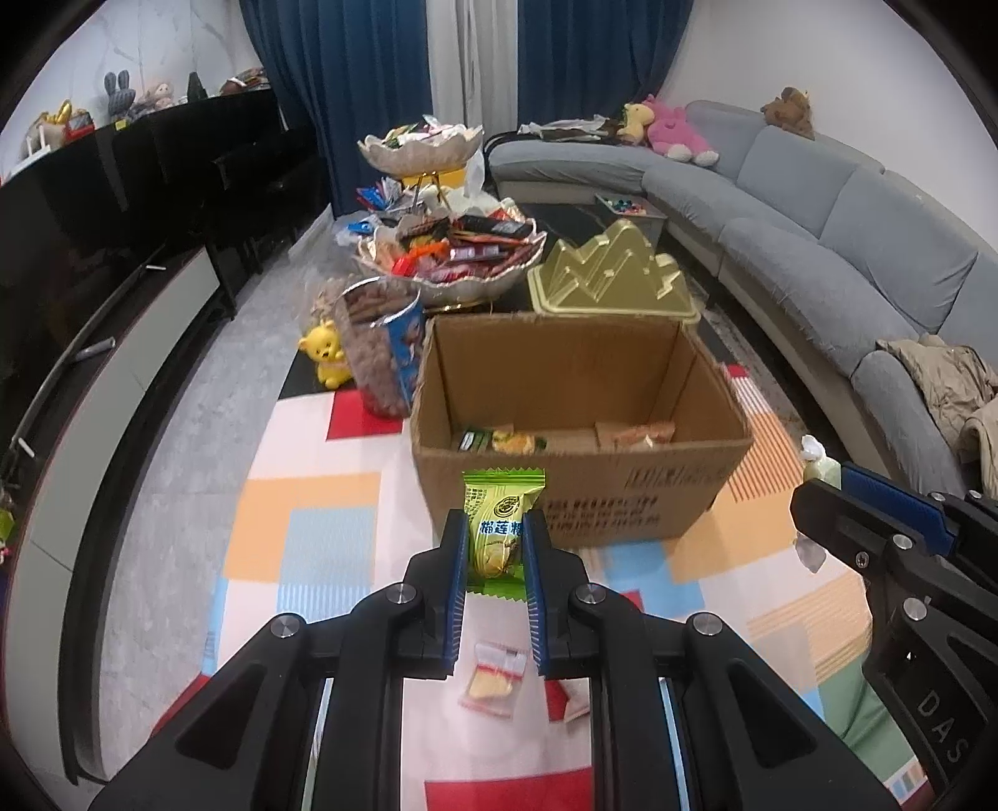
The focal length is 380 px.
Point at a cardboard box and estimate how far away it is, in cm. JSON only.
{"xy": [556, 378], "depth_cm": 36.2}
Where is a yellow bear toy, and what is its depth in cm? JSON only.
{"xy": [320, 344], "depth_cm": 43.8}
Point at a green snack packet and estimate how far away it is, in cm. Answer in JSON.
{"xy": [497, 496], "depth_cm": 12.4}
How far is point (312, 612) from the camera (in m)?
0.293
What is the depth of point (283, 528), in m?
0.349
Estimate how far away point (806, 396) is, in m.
0.968
